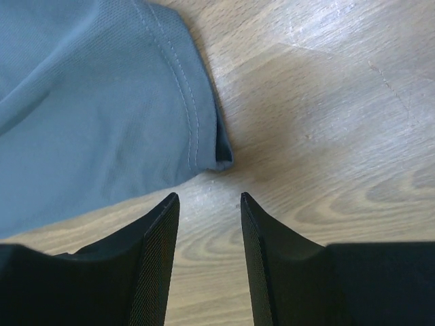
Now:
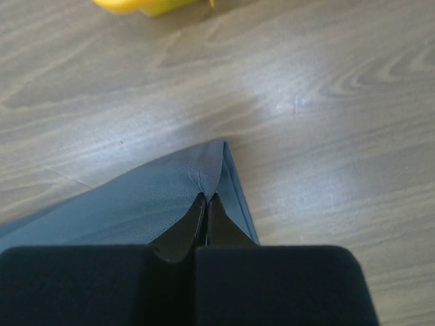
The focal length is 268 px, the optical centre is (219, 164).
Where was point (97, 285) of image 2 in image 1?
on the gripper
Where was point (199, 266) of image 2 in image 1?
on the gripper
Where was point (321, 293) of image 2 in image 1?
on the gripper
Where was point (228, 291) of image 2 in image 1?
on the gripper
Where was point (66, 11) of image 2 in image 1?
out of view
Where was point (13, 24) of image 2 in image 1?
out of view
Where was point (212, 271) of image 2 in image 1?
on the gripper
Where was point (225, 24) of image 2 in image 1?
out of view
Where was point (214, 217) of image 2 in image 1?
on the gripper
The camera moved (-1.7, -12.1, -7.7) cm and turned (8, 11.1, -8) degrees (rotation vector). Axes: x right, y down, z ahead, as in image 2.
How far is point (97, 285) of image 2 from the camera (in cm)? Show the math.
Same point in image 1: it moves with the camera, so can't triangulate
Depth ≈ 3.1 cm
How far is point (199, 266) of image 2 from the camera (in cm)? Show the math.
Same point in image 1: it moves with the camera, so can't triangulate
Depth ≈ 3.2 cm
